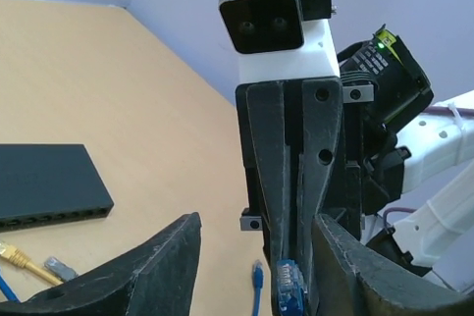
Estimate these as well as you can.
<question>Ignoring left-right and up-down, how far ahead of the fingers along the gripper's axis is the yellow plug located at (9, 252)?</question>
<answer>Still 0.087 m.</answer>
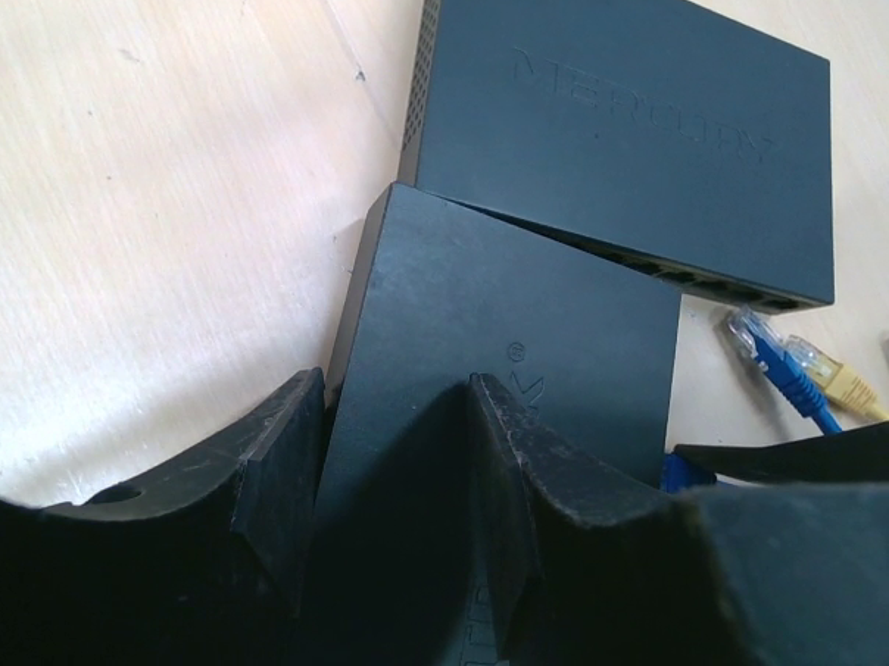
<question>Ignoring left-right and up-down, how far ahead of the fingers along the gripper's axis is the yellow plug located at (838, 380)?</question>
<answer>Still 0.038 m.</answer>
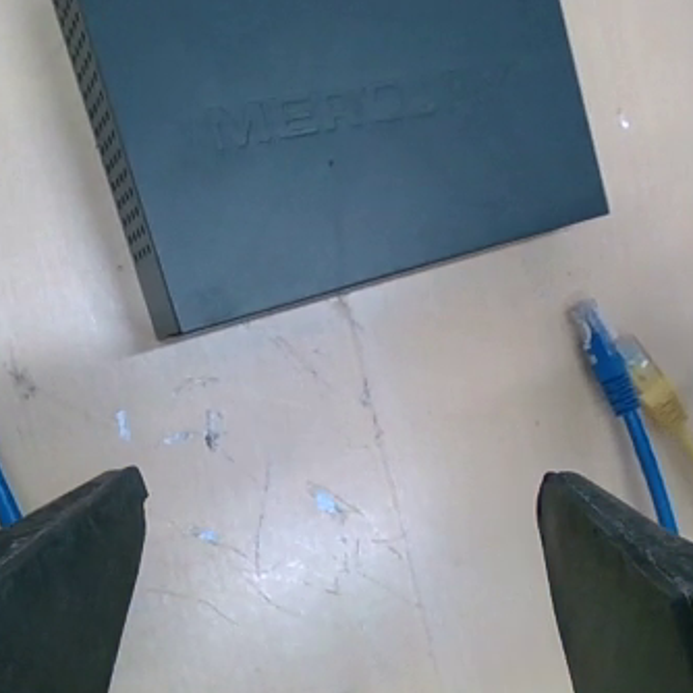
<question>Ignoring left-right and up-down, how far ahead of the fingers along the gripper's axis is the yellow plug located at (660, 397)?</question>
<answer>Still 0.116 m.</answer>
